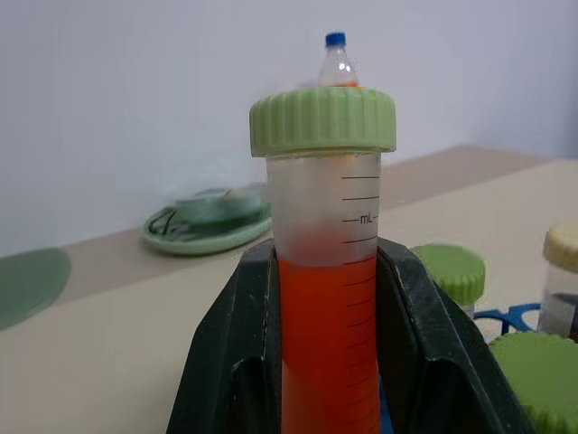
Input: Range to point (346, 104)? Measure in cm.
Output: 6.9cm
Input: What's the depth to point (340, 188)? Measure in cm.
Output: 7.4cm
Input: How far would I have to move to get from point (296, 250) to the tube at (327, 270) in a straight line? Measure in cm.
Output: 0.8cm
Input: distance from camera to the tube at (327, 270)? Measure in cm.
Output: 7.7cm
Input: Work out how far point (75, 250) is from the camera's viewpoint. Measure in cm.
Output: 52.0cm
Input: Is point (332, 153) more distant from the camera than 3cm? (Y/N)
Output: Y
